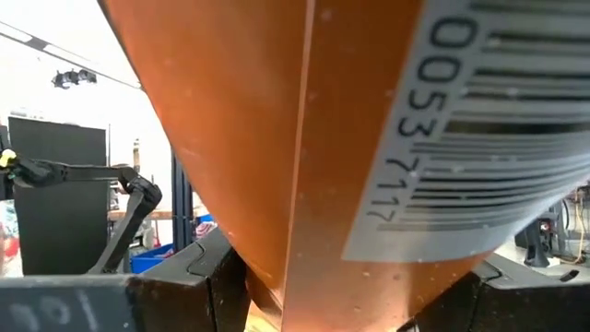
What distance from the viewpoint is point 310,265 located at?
6.0cm

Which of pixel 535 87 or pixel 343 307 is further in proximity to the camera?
pixel 343 307

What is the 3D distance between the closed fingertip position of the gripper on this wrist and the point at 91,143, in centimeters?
281.5

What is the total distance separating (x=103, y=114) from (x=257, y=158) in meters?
3.818

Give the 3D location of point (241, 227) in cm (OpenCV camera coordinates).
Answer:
(-1.1, 1.2, 6.0)

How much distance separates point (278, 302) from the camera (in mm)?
73

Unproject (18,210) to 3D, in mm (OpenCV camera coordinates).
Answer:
(-1932, 300, 2047)

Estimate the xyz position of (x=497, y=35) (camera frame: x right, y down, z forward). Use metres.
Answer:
(0.024, -0.016, 0.036)

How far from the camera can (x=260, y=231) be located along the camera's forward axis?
0.058 m

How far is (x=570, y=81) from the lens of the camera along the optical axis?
0.039 meters

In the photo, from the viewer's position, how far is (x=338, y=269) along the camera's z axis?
0.199ft

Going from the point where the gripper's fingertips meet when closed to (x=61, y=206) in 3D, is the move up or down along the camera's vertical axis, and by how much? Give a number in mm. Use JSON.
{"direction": "down", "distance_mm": 279}

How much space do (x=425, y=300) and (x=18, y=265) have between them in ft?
9.355

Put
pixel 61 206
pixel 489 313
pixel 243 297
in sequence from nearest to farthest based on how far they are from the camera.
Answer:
pixel 489 313
pixel 243 297
pixel 61 206

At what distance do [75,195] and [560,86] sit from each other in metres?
2.947

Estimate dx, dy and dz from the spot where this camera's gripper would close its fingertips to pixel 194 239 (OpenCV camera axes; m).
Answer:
(-0.236, 0.139, 0.543)

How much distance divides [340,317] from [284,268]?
0.023 metres

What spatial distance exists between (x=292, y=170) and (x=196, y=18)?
0.081 feet

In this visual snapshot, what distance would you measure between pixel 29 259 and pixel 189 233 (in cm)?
230.2

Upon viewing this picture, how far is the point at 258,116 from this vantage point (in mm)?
44

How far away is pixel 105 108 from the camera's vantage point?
321.1cm

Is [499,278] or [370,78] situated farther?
[499,278]

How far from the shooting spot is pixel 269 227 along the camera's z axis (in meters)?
0.056

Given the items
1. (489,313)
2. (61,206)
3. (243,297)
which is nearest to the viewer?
(489,313)

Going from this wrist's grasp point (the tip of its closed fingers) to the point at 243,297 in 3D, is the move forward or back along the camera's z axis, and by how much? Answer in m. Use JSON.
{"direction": "back", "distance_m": 0.024}

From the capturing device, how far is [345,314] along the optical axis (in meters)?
0.072

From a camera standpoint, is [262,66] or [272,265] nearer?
[262,66]
